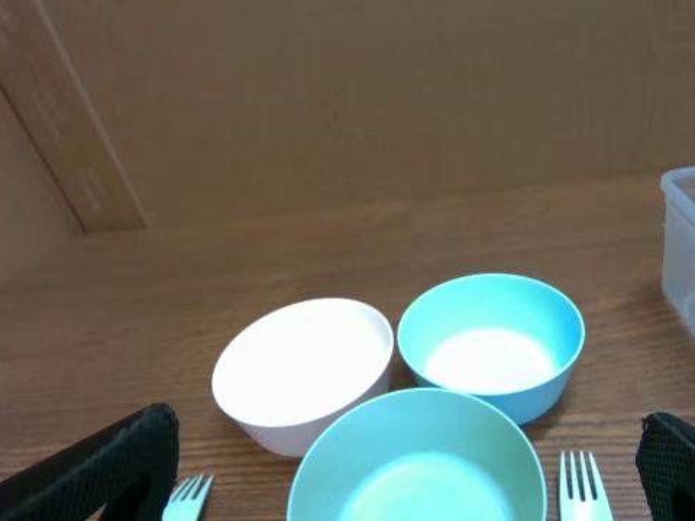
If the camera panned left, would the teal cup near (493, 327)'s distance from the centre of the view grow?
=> yes
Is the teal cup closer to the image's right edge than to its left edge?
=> yes
